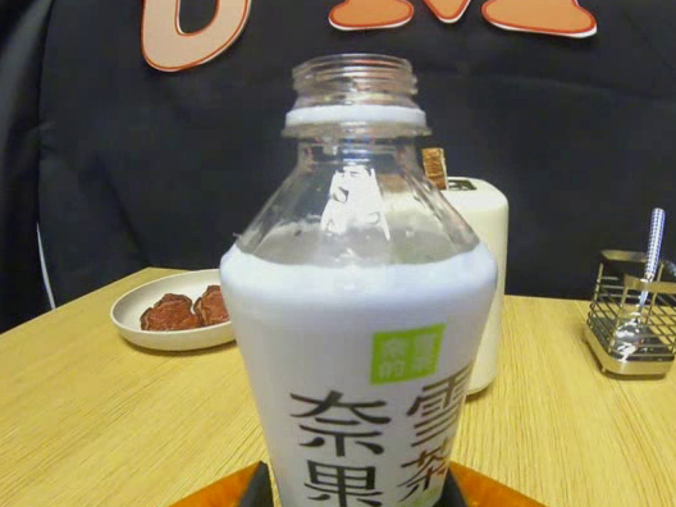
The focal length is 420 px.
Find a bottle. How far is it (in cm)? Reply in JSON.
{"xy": [359, 272], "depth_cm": 6.5}
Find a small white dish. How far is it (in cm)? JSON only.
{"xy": [187, 284], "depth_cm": 45.5}
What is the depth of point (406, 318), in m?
0.065
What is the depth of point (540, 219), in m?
0.459
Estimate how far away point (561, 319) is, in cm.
35.9
